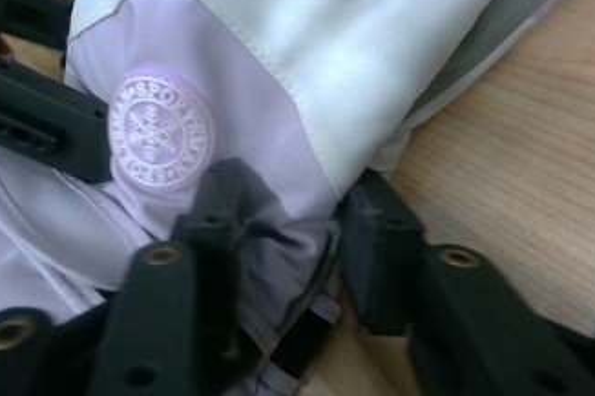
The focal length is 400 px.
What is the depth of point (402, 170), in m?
0.117
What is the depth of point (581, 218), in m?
0.101
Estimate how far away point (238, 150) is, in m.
0.096
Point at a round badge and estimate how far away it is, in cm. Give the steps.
Location: (161, 123)
Edge pixels: (161, 73), (161, 188)
Size in the image = 188 - 73 = 115 px
Physical size ≈ 2.7 cm
Distance = focal length · physical size / size in the image = 400 · 2.7 / 115 = 9.4 cm
